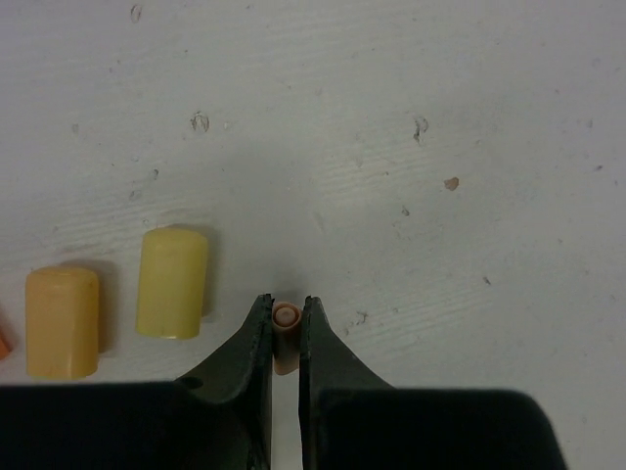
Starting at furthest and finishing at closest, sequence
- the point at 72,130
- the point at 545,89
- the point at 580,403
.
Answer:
the point at 580,403, the point at 545,89, the point at 72,130

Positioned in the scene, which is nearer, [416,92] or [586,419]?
[416,92]

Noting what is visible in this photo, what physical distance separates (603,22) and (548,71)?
0.107ft

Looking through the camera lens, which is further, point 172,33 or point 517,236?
point 517,236

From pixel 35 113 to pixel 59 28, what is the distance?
3.2 cm

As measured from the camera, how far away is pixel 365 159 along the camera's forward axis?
15.9 centimetres

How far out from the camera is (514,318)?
17.5cm

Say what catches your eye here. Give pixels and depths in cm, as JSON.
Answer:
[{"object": "yellow cap", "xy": [173, 282], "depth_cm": 13.8}, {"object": "slim cap", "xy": [286, 317], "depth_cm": 12.6}]

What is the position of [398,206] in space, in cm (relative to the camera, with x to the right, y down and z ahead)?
(3.4, -1.4, 16.3)

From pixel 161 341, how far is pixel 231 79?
109 millimetres

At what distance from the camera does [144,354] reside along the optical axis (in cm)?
15.7

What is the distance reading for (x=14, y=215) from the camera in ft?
0.474

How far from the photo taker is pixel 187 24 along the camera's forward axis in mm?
144

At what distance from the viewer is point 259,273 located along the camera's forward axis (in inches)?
6.24

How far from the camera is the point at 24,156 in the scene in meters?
0.143

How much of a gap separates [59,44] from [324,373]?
152 mm

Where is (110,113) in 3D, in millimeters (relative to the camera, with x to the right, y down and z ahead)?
(-80, -48, 145)

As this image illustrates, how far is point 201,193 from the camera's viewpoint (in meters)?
0.152
